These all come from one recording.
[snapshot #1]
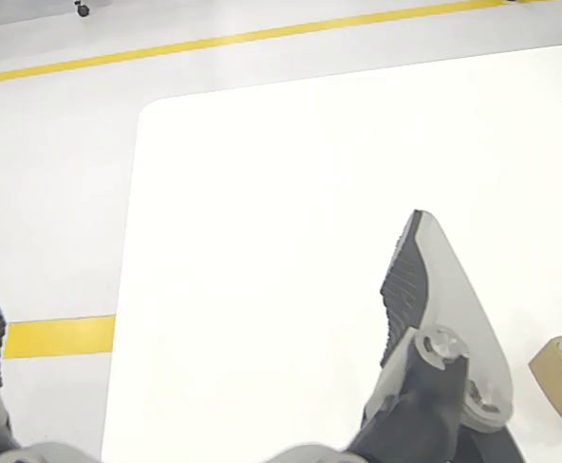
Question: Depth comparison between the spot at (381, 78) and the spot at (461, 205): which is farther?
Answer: spot at (381, 78)

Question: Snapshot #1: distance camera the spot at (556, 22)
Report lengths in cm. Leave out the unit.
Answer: 190.4

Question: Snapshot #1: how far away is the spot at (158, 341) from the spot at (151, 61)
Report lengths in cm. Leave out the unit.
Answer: 188.3

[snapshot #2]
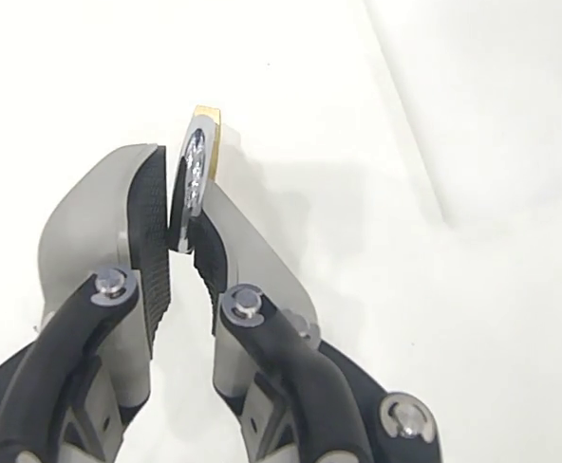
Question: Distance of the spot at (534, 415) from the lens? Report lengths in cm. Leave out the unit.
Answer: 19.4

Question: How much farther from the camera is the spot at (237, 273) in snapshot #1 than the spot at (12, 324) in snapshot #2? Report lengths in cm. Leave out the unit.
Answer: 16.5

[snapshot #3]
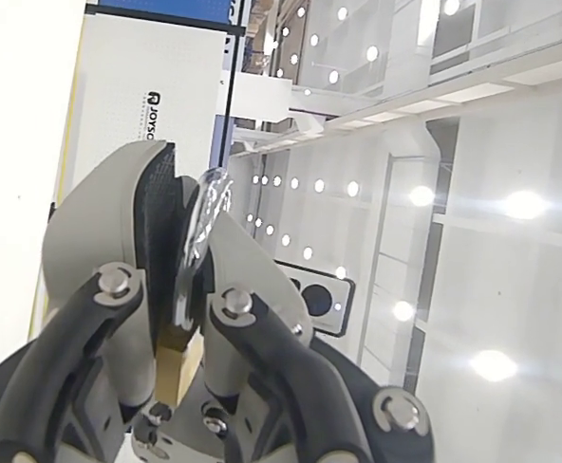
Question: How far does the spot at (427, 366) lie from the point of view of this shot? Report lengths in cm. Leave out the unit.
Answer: 921.3

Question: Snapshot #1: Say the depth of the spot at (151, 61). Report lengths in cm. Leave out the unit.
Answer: 192.1

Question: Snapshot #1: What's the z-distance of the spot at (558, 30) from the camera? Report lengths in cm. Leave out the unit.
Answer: 185.4

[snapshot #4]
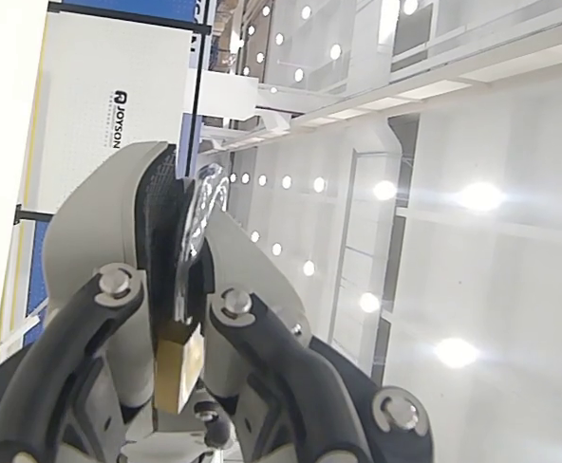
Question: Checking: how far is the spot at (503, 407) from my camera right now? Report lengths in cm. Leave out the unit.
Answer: 767.0

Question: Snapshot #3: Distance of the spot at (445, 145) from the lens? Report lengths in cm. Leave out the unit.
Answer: 906.7

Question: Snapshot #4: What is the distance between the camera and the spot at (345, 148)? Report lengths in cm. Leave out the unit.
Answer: 986.7

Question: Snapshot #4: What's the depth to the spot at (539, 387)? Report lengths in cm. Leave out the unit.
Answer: 722.6

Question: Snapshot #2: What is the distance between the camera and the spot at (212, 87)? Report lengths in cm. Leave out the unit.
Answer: 16.8

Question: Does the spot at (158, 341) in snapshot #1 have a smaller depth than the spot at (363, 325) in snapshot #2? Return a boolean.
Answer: False

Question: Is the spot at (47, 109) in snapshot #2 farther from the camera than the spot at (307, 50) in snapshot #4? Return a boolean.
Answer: False

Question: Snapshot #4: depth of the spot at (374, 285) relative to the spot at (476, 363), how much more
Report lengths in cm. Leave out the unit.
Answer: 165.6

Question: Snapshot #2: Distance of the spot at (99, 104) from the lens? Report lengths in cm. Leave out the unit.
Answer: 16.6

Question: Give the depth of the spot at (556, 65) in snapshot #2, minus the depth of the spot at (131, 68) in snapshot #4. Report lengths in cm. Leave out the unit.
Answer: -269.8

